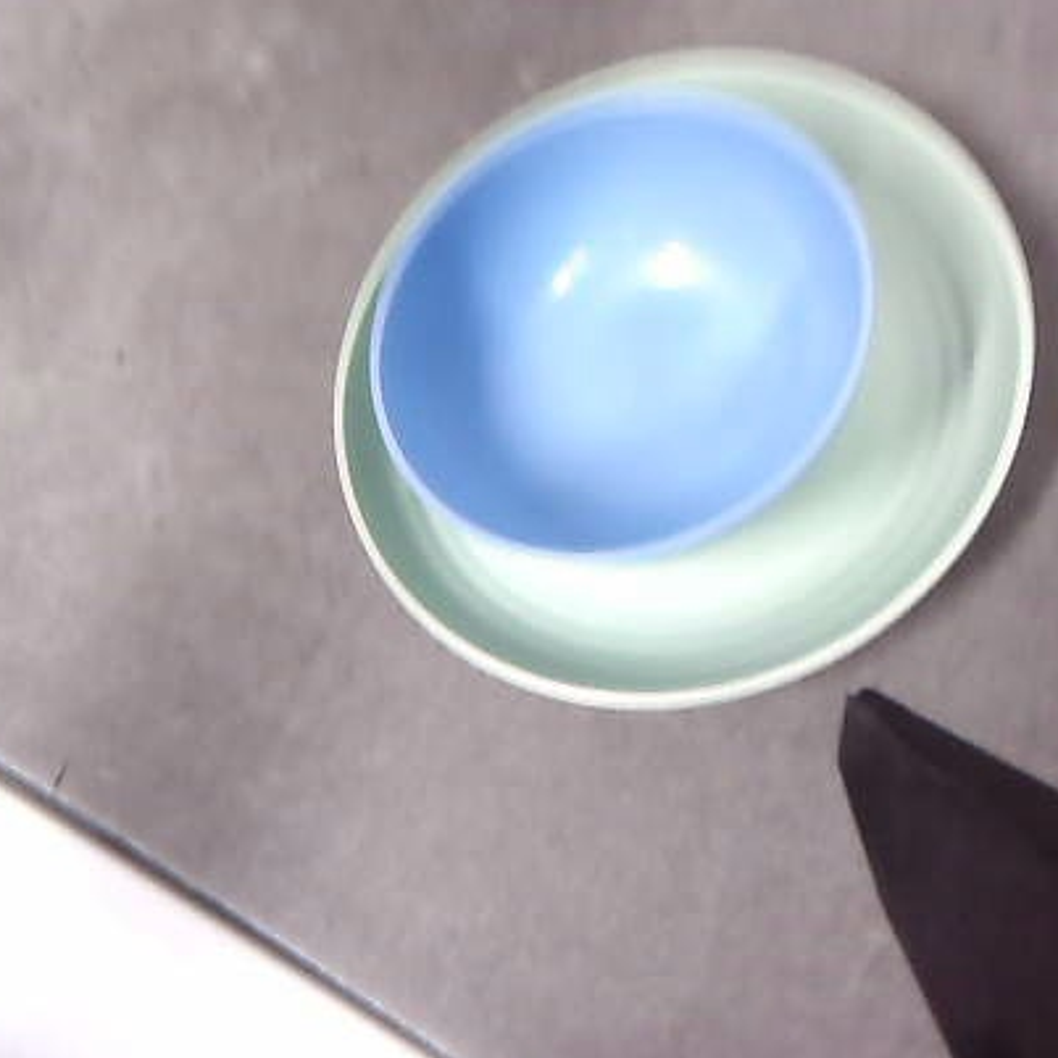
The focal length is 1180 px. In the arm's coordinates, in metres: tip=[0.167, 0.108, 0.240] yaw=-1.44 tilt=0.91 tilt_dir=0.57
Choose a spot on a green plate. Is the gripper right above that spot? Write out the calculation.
Green plate: at (727, 619)
Where the gripper would land: (812, 887)
Offset right in the picture: about -0.011 m
Offset up in the picture: about 0.068 m
Picture right, in the arm's axes = (cos(yaw), sin(yaw)) = (cos(-1.44), sin(-1.44)) = (0.130, -0.991)
Picture up, in the arm's axes = (-sin(yaw), cos(yaw)) = (0.991, 0.130)
Move = offset right * picture right + offset up * picture up = -0.011 * (0.130, -0.991) + 0.068 * (0.991, 0.130) = (0.066, 0.020) m
Target = tip + move = (0.167, 0.108) + (0.066, 0.020) = (0.233, 0.128) m
Distance to move = sqrt(0.066^2 + 0.020^2) = 0.069 m
Lined up (within 0.02 m)? 0.069 >= 0.02, so no
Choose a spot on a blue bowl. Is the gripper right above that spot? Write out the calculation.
Blue bowl: at (622, 330)
Where the gripper would land: (812, 887)
Offset right in the picture: about -0.036 m
Offset up in the picture: about 0.165 m
Picture right, in the arm's axes = (cos(yaw), sin(yaw)) = (cos(-1.44), sin(-1.44)) = (0.130, -0.991)
Picture up, in the arm's axes = (-sin(yaw), cos(yaw)) = (0.991, 0.130)
Move = offset right * picture right + offset up * picture up = -0.036 * (0.130, -0.991) + 0.165 * (0.991, 0.130) = (0.159, 0.057) m
Target = tip + move = (0.167, 0.108) + (0.159, 0.057) = (0.326, 0.165) m
Distance to move = sqrt(0.159^2 + 0.057^2) = 0.169 m
Lined up (within 0.02 m)? 0.169 >= 0.02, so no
